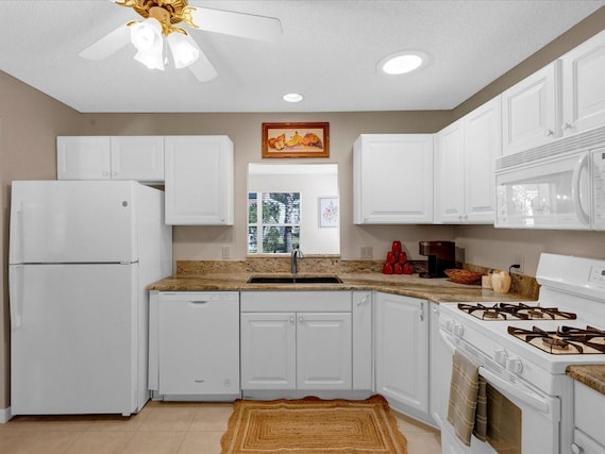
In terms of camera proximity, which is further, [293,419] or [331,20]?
[293,419]

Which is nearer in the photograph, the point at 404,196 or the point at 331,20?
the point at 331,20

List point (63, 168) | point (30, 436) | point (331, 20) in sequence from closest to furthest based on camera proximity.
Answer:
point (331, 20) → point (30, 436) → point (63, 168)

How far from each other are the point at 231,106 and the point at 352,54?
1264 mm

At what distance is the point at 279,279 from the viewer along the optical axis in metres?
2.96

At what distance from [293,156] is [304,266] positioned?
1.01 meters

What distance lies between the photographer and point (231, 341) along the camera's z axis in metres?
2.43

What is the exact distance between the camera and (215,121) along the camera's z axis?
309cm

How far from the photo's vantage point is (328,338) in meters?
2.46

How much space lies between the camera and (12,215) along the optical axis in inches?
84.3

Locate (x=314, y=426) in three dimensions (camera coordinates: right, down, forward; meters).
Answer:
(0.07, 1.31, 2.21)

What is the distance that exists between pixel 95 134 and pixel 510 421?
356 cm

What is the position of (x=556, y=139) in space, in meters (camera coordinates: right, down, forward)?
(1.09, -0.37, 1.49)

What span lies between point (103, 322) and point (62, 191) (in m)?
0.92

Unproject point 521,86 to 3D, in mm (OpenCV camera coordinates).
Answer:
(1115, -717, 1773)

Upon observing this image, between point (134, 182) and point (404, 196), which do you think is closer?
point (134, 182)

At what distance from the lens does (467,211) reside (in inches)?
92.8

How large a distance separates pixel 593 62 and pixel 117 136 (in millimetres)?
3111

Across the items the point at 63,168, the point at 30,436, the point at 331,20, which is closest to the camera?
the point at 331,20

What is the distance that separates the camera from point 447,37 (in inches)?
75.7

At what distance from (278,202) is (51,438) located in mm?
3140

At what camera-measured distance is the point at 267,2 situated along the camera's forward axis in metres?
1.58

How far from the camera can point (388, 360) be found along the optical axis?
2398mm
